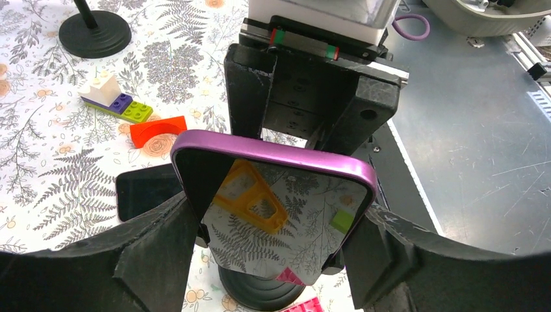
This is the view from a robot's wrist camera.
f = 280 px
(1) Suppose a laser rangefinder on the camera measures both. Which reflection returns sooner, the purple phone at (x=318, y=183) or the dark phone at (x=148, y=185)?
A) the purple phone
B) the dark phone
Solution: A
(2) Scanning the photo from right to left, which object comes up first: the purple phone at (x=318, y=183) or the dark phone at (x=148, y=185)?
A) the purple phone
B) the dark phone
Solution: A
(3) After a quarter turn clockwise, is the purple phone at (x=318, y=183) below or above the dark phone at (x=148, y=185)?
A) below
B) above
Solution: A
